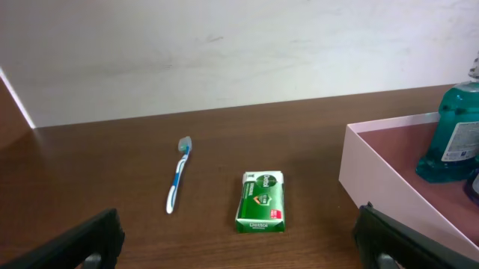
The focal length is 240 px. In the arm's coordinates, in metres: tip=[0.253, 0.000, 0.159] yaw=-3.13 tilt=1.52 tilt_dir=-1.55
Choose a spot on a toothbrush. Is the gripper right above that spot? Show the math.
Toothbrush: at (177, 179)
Spot straight below the gripper: below the image
Gap right in the image ~ -0.114 m
Gap up in the image ~ 0.228 m
Image right, in the arm's axes = (cos(yaw), sin(yaw)) = (cos(-3.13), sin(-3.13)) = (-1.000, -0.012)
Image up, in the arm's axes = (-sin(yaw), cos(yaw)) = (0.012, -1.000)
Move = gap right * image right + gap up * image up = -0.114 * (-1.000, -0.012) + 0.228 * (0.012, -1.000) = (0.117, -0.227) m
Goal = tip + move = (0.253, 0.000) + (0.117, -0.227) = (0.370, -0.227) m
Distance to move = sqrt(0.117**2 + (-0.227)**2) = 0.255 m
Lined up (within 0.02 m)? 0.255 >= 0.02, so no
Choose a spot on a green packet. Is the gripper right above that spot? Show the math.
Green packet: at (261, 201)
Spot straight below the gripper: below the image
Gap right in the image ~ 0.012 m
Gap up in the image ~ 0.150 m
Image right, in the arm's axes = (cos(yaw), sin(yaw)) = (cos(-3.13), sin(-3.13)) = (-1.000, -0.012)
Image up, in the arm's axes = (-sin(yaw), cos(yaw)) = (0.012, -1.000)
Move = gap right * image right + gap up * image up = 0.012 * (-1.000, -0.012) + 0.150 * (0.012, -1.000) = (-0.010, -0.150) m
Goal = tip + move = (0.253, 0.000) + (-0.010, -0.150) = (0.243, -0.150) m
Distance to move = sqrt((-0.010)**2 + (-0.150)**2) = 0.150 m
Lined up (within 0.02 m)? 0.150 >= 0.02, so no
